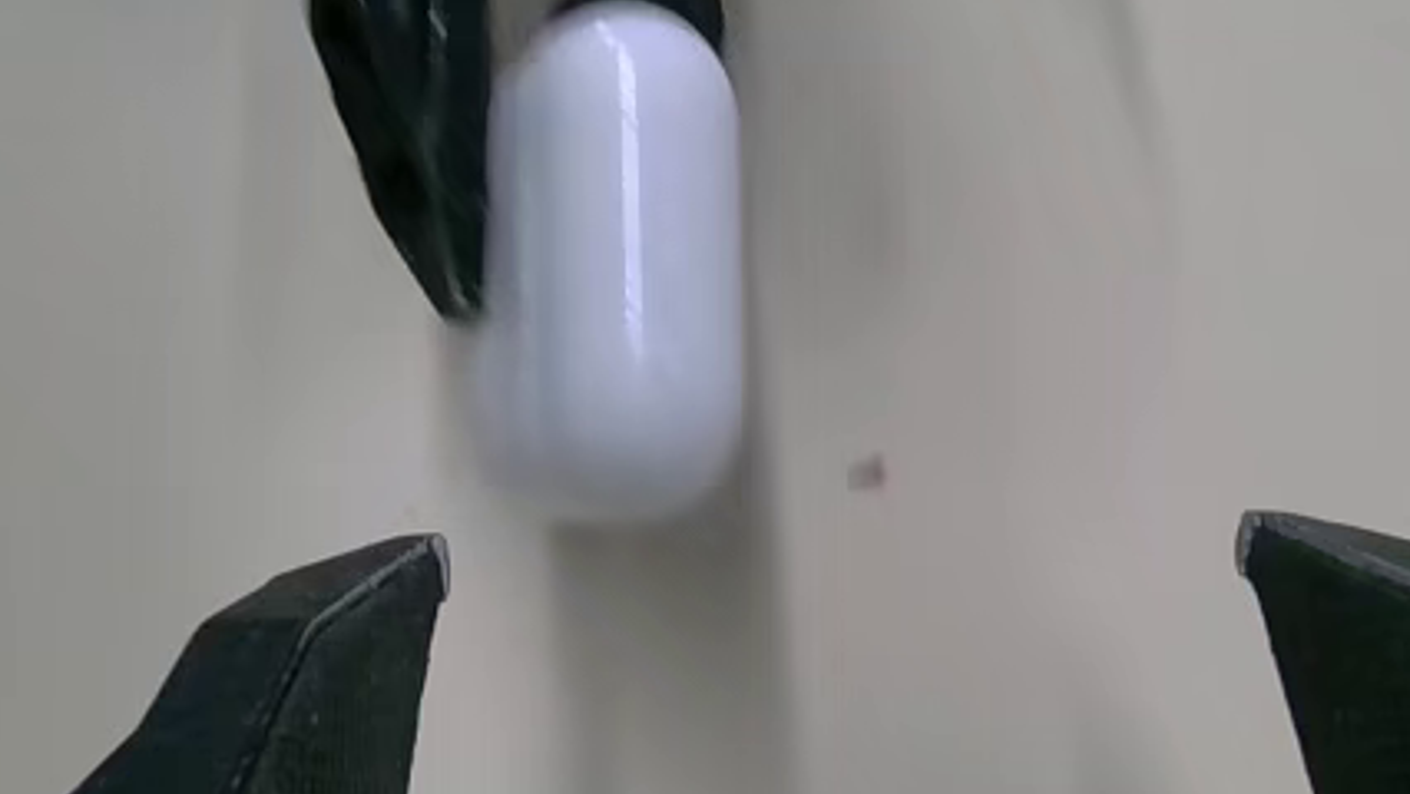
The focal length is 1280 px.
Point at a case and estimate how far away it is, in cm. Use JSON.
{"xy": [623, 269], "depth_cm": 13.2}
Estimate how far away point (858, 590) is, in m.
0.212
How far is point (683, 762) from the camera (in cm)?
19.9
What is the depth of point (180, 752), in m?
0.067
